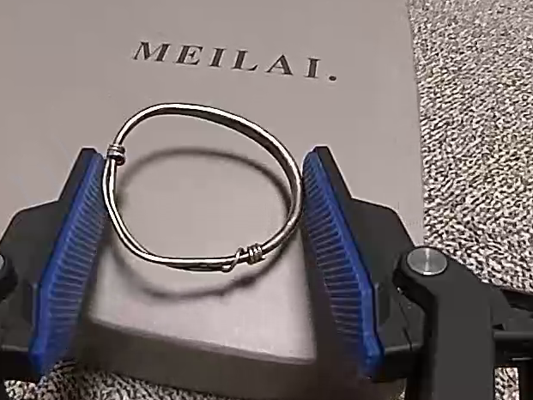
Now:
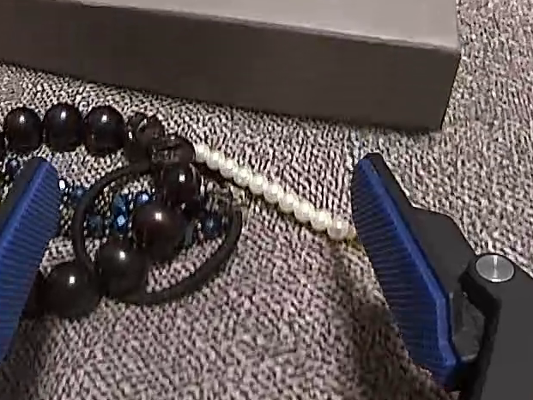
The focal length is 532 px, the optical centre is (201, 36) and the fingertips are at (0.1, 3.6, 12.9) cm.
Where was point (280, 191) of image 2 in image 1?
out of view
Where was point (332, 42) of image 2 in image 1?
[234, 358]
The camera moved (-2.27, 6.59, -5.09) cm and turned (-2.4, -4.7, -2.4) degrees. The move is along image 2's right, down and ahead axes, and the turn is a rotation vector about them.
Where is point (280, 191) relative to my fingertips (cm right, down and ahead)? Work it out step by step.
Same point in image 1: out of view, so can't triangulate
Estimated depth ≈ 14.6 cm
Right of the camera ≈ 2.3 cm
Down from the camera ≈ 4.4 cm
Offset = (right, down, depth) − fingertips = (2.3, 4.4, 14.6) − (0.1, 3.6, 12.9) = (2.2, 0.8, 1.7) cm
If I closed now, would that point be between the fingertips? maybe
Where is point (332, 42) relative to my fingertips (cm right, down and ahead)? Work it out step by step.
Same point in image 1: (234, 358)
Lens distortion: too large to triangulate
Estimated depth ≈ 15.3 cm
Right of the camera = (x − centre x) × depth / focal length = (332 − 201) × 15.3 / 532 = 3.8 cm
Down from the camera = (y − centre y) × depth / focal length = (42 − 36) × 15.3 / 532 = 0.2 cm
Offset = (right, down, depth) − fingertips = (3.8, 0.2, 15.3) − (0.1, 3.6, 12.9) = (3.7, -3.4, 2.4) cm
If I closed now, would that point be between the fingertips? no
